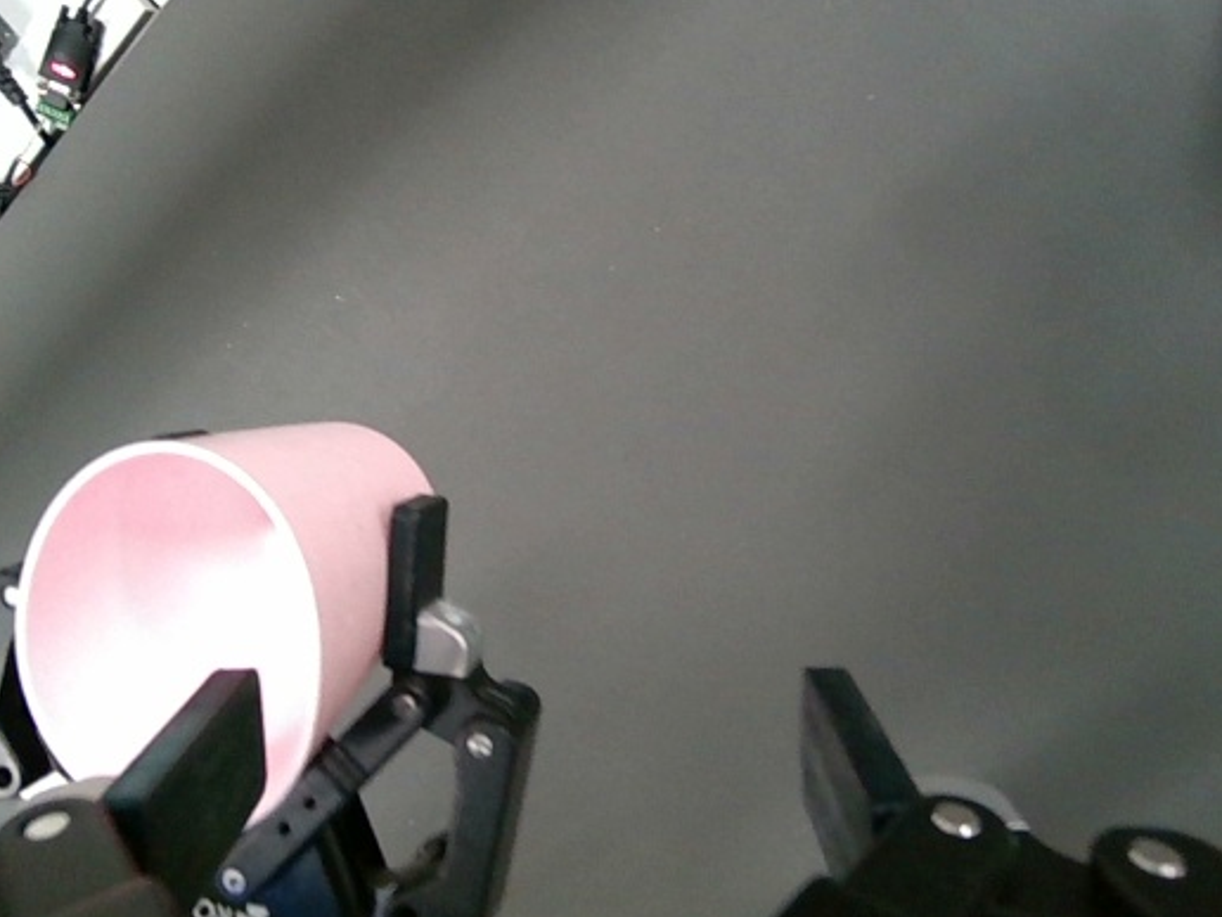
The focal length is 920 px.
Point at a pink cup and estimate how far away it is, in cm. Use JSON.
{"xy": [193, 558], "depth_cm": 23.4}
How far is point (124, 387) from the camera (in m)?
0.746
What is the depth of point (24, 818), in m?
0.106
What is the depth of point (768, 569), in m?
0.681
